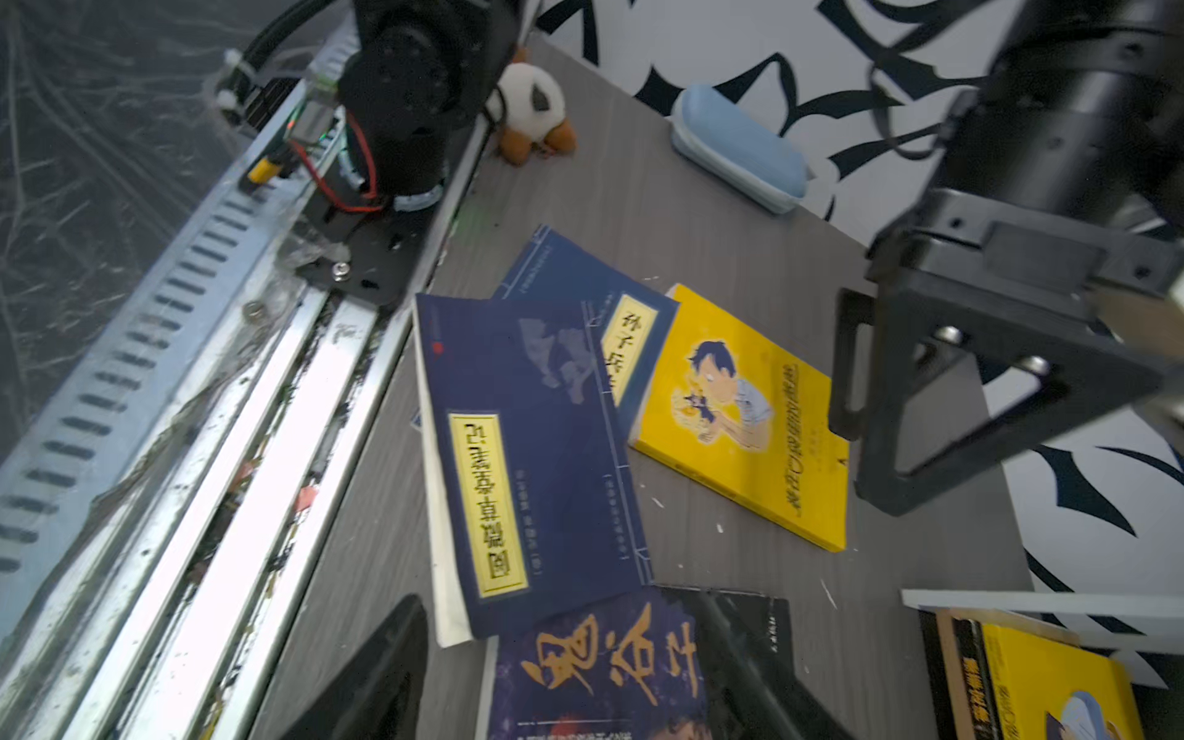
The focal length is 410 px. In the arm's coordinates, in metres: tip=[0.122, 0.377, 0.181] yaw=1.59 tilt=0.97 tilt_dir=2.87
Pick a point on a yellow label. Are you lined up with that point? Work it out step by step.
Yellow label: pixel (487, 494)
Spot straight below the gripper: (461, 599)
Error right in the image ≈ 0.011 m
Error up in the image ≈ 0.047 m
Image right, in the arm's axes = (cos(yaw), sin(yaw)) = (cos(1.59), sin(1.59)) = (-0.019, 1.000)
Image up, in the arm's axes = (-sin(yaw), cos(yaw)) = (-1.000, -0.019)
Move = error right × image right + error up × image up = 0.011 × (-0.019, 1.000) + 0.047 × (-1.000, -0.019) = (-0.047, 0.010) m
Target = tip + move = (0.122, 0.377) + (-0.047, 0.010) = (0.075, 0.387) m
Length of the move = √((-0.047)² + 0.010²) = 0.048 m
Lined up (within 0.02 m)? 0.048 ≥ 0.02, so no
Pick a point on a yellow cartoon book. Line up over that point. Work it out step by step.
Yellow cartoon book: pixel (1033, 687)
Spot straight below the gripper: (461, 599)
Error right in the image ≈ 0.425 m
Error up in the image ≈ -0.058 m
Image right, in the arm's axes = (cos(yaw), sin(yaw)) = (cos(1.59), sin(1.59)) = (-0.019, 1.000)
Image up, in the arm's axes = (-sin(yaw), cos(yaw)) = (-1.000, -0.019)
Move = error right × image right + error up × image up = 0.425 × (-0.019, 1.000) + (-0.058) × (-1.000, -0.019) = (0.050, 0.426) m
Target = tip + move = (0.122, 0.377) + (0.050, 0.426) = (0.172, 0.803) m
Length of the move = √(0.050² + 0.426²) = 0.429 m
Lined up before the move (within 0.02 m)? 0.429 ≥ 0.02, so no
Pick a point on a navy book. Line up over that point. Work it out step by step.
Navy book: pixel (557, 271)
Spot straight below the gripper: (461, 599)
Error right in the image ≈ 0.056 m
Error up in the image ≈ 0.212 m
Image right, in the arm's axes = (cos(yaw), sin(yaw)) = (cos(1.59), sin(1.59)) = (-0.019, 1.000)
Image up, in the arm's axes = (-sin(yaw), cos(yaw)) = (-1.000, -0.019)
Move = error right × image right + error up × image up = 0.056 × (-0.019, 1.000) + 0.212 × (-1.000, -0.019) = (-0.213, 0.052) m
Target = tip + move = (0.122, 0.377) + (-0.213, 0.052) = (-0.091, 0.429) m
Length of the move = √((-0.213)² + 0.052²) = 0.219 m
Lined up before the move (within 0.02 m)? 0.219 ≥ 0.02, so no
